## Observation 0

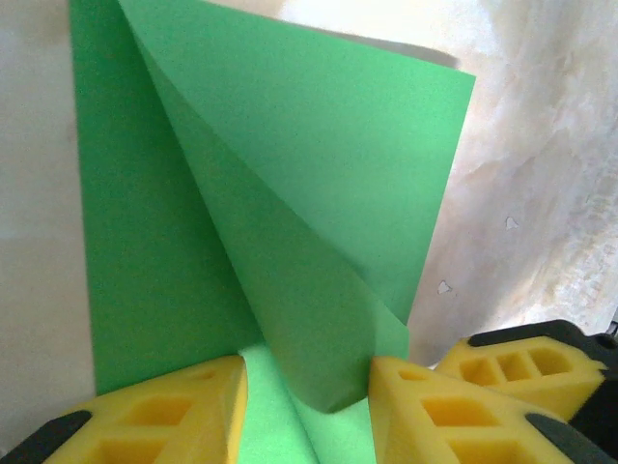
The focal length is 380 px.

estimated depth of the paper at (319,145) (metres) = 0.08
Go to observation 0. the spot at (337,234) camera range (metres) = 0.10
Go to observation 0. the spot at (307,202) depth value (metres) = 0.09
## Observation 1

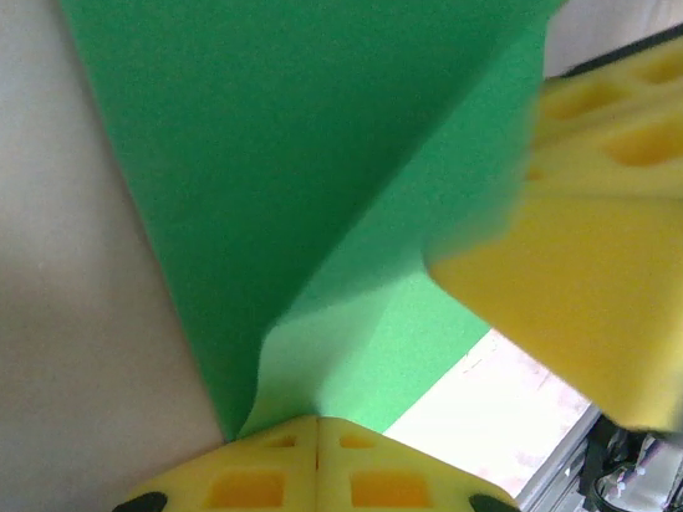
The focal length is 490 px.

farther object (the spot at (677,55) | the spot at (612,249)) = spot at (677,55)
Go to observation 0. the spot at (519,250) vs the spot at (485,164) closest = spot at (485,164)
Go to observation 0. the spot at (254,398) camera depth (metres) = 0.10
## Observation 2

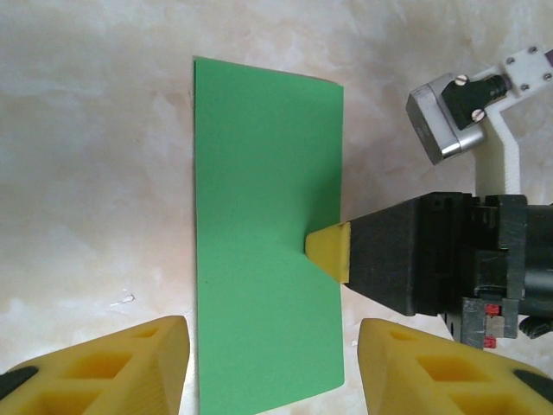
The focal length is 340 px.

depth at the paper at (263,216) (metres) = 0.20
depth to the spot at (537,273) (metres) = 0.15
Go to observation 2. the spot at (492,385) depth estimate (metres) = 0.06
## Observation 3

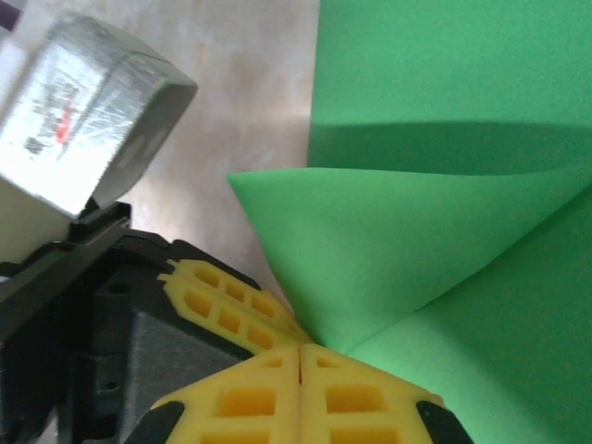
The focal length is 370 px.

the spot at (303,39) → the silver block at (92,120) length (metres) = 0.09
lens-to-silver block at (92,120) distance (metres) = 0.08
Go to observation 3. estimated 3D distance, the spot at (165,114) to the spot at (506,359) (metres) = 0.11
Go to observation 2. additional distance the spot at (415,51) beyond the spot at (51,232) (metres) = 0.12
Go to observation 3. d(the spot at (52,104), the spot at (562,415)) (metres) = 0.14
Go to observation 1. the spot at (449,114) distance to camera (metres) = 0.09
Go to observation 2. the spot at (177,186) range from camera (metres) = 0.17
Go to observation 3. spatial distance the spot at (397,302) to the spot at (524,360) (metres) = 0.03
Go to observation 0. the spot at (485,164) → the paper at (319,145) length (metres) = 0.08
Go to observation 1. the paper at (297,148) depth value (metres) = 0.07
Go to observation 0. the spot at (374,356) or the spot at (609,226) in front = spot at (374,356)
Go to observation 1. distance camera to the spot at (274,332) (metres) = 0.08
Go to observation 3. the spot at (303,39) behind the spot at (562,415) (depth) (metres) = 0.05
